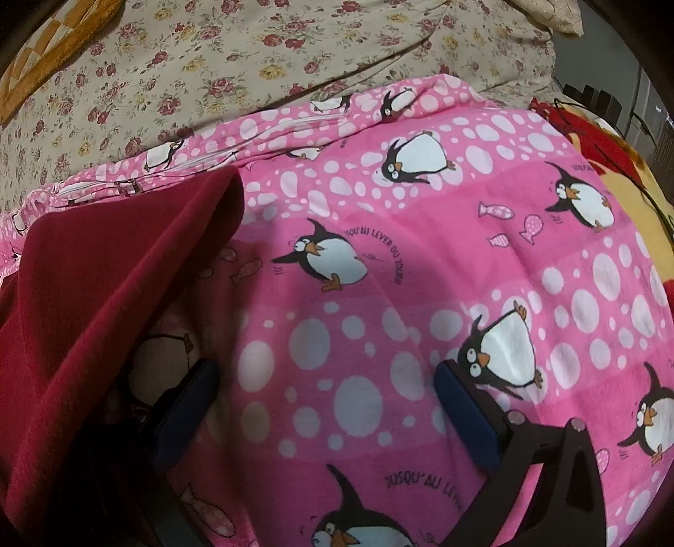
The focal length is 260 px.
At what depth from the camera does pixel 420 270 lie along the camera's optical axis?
0.441ft

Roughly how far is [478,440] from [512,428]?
0.01 meters

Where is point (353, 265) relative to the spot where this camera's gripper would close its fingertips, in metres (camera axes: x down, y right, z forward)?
(-0.048, 0.013, 0.004)

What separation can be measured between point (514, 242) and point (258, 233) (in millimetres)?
160

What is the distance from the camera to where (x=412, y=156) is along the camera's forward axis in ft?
0.53

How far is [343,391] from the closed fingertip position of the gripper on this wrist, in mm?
37

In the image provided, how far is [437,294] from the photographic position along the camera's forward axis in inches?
4.92

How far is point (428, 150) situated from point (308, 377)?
0.550 feet

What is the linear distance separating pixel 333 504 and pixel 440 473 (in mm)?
40

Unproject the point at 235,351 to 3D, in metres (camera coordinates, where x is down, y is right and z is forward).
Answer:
(0.028, -0.039, 0.105)

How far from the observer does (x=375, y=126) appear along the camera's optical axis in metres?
0.20

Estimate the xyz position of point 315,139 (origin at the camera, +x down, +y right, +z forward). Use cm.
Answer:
(-13.4, -0.9, 20.6)

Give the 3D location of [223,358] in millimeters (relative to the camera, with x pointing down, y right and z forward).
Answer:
(31, -45, 105)

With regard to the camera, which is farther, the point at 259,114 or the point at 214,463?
the point at 259,114

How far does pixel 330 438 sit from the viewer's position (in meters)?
0.08

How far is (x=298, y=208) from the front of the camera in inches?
6.90

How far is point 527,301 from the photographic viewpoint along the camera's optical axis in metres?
0.11

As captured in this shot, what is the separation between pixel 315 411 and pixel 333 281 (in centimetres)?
6.3

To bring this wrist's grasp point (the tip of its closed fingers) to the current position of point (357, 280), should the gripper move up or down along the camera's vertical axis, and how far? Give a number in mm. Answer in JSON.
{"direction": "up", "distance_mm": 40}

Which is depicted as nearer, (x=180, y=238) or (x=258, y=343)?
(x=180, y=238)

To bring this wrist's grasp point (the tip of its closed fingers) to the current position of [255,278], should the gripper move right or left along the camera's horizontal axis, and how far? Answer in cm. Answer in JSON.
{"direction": "left", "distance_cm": 3.8}

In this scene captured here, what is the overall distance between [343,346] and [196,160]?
221mm

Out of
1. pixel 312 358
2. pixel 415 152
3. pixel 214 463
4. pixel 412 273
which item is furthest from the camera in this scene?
pixel 415 152

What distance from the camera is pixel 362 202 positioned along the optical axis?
17.1 cm

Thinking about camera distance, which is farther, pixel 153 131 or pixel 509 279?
pixel 153 131

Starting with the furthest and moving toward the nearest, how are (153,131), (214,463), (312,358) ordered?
1. (153,131)
2. (312,358)
3. (214,463)

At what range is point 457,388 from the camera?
0.266 feet
